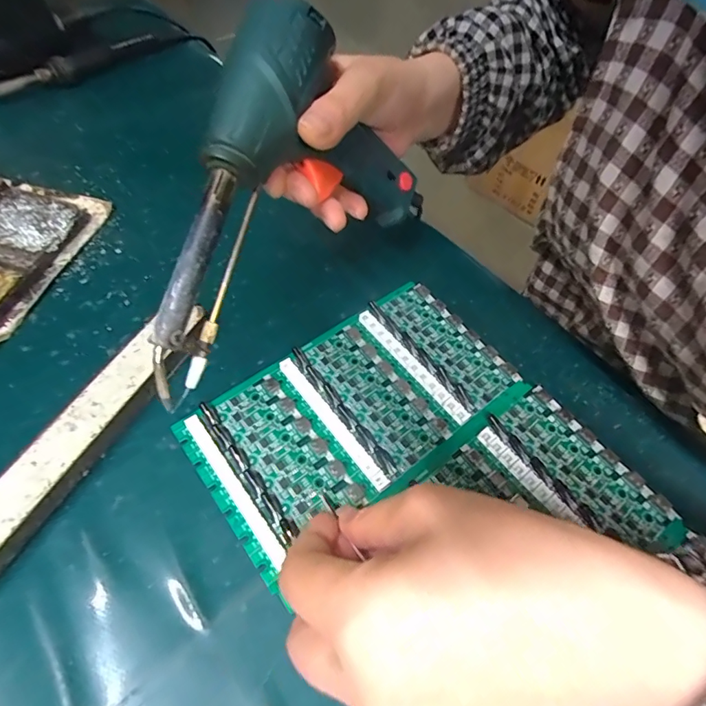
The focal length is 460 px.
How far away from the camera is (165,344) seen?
0.193m

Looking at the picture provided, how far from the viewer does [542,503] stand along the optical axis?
248 millimetres

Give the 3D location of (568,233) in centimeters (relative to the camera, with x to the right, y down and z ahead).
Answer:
(11.9, -6.6, 24.8)

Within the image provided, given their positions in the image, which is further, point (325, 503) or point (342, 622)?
point (325, 503)

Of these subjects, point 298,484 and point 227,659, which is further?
point 298,484

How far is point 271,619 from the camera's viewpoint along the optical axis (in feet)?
0.716

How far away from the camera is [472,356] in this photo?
0.298m

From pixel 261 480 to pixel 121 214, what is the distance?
243 mm

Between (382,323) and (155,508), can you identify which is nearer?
(155,508)

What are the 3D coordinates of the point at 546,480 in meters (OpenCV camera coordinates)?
(0.107, 0.070, 0.255)

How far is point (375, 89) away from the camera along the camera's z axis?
229 millimetres

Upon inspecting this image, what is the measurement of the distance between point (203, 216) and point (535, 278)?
24.5 centimetres

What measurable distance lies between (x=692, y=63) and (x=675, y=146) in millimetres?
30

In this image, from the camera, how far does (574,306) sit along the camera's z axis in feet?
1.045

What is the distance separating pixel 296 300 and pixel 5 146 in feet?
1.004

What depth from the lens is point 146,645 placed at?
209 millimetres

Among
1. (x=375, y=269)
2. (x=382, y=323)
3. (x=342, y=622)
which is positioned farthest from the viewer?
(x=375, y=269)

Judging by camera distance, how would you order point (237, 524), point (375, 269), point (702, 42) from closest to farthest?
point (702, 42)
point (237, 524)
point (375, 269)

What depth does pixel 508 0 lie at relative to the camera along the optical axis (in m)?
0.321

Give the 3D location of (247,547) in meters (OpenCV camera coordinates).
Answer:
(-0.052, 0.096, 0.230)

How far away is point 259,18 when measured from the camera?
8.00 inches

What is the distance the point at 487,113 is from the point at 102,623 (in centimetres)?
37.2

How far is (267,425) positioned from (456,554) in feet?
0.470
